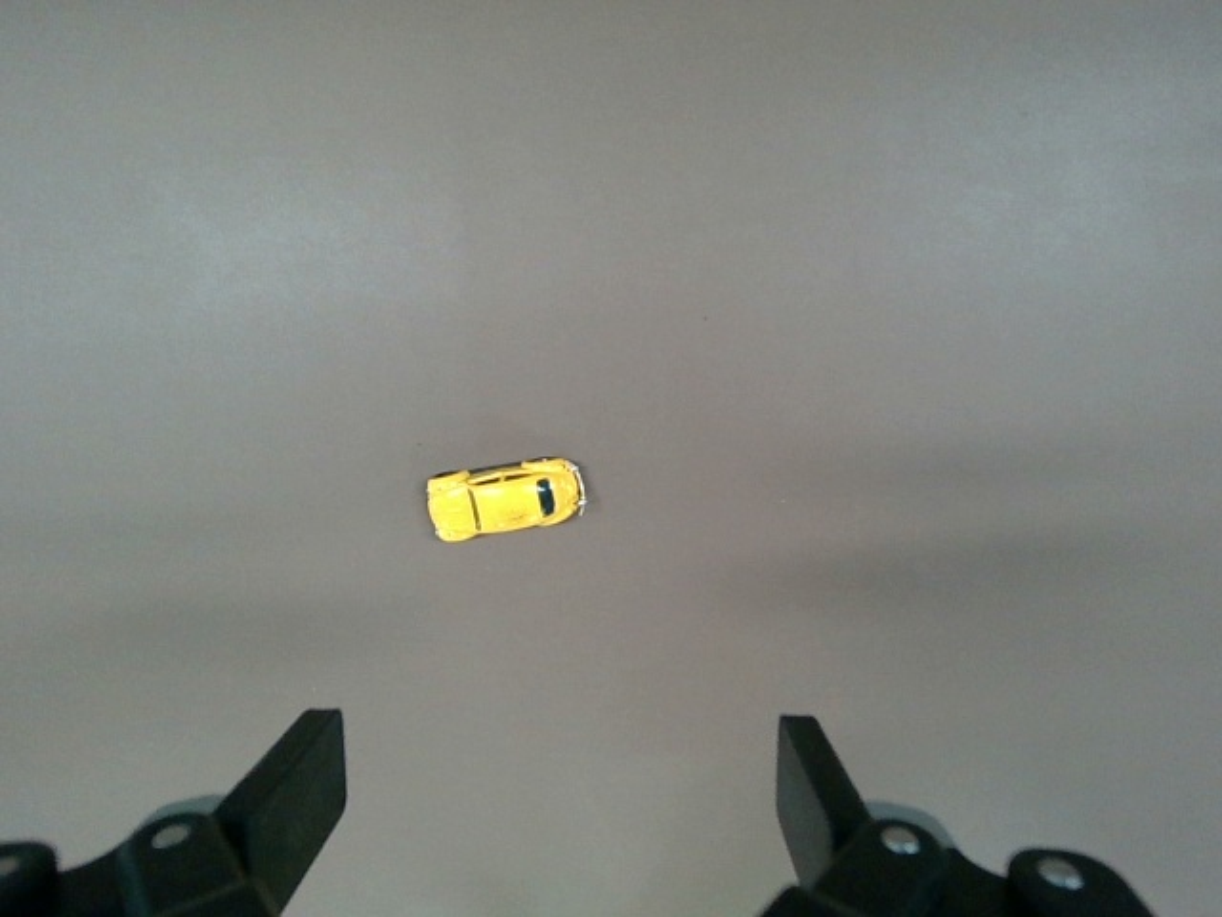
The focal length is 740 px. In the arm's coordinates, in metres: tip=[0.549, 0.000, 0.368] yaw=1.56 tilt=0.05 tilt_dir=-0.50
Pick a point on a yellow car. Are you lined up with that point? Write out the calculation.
Yellow car: pixel (541, 491)
Spot straight below the gripper: (608, 461)
Error right in the image ≈ -0.045 m
Error up in the image ≈ -0.016 m
Image right, in the arm's axes = (cos(yaw), sin(yaw)) = (cos(1.56), sin(1.56)) = (0.011, 1.000)
Image up, in the arm's axes = (-sin(yaw), cos(yaw)) = (-1.000, 0.011)
Move = error right × image right + error up × image up = -0.045 × (0.011, 1.000) + (-0.016) × (-1.000, 0.011) = (0.016, -0.045) m
Target = tip + move = (0.549, 0.000) + (0.016, -0.045) = (0.565, -0.045) m
Length of the move = √(0.016² + (-0.045)²) = 0.048 m
Lined up (within 0.02 m)? 0.048 ≥ 0.02, so no
